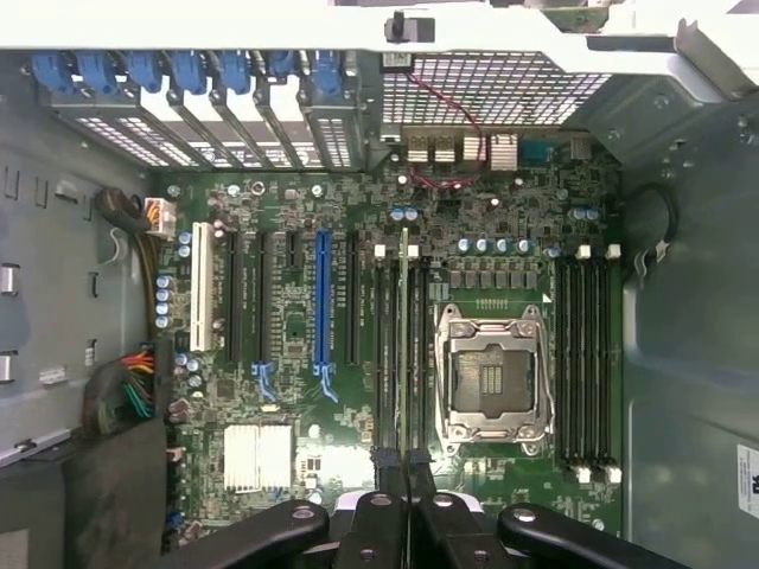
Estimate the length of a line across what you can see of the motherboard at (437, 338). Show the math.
Real span: about 30.7 cm
Endpoints: (175, 342), (621, 336)
Span in pixels = sqrt((621 - 175)^2 + (342 - 336)^2) = 446 px
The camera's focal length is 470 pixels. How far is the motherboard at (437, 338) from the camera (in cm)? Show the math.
Distance = focal length * real span / span in pixels = 470 * 30.7 / 446 = 32.4 cm
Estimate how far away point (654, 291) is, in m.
0.291
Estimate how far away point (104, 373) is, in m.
0.260
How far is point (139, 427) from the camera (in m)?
0.267
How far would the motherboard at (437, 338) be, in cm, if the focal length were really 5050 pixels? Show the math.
Distance = focal length * real span / span in pixels = 5050 * 30.7 / 446 = 347.6 cm
